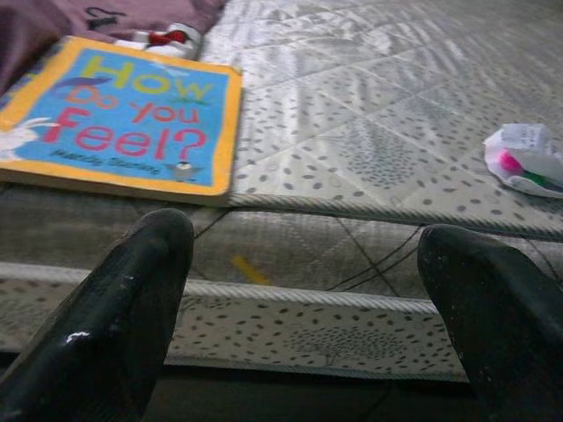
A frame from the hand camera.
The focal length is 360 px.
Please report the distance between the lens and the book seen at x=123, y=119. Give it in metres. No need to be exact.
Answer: The estimated depth of the book seen at x=123, y=119 from the camera is 0.27 metres.
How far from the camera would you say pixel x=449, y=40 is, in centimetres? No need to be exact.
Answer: The camera is separated from pixel x=449, y=40 by 62 centimetres.
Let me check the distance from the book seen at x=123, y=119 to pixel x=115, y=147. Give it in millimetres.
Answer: Between the book seen at x=123, y=119 and pixel x=115, y=147, the distance is 36 millimetres.
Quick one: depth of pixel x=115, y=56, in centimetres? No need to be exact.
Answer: The camera sees pixel x=115, y=56 at a depth of 33 centimetres.
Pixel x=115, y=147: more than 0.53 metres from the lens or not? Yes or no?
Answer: No.
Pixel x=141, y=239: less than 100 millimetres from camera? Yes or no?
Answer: Yes.
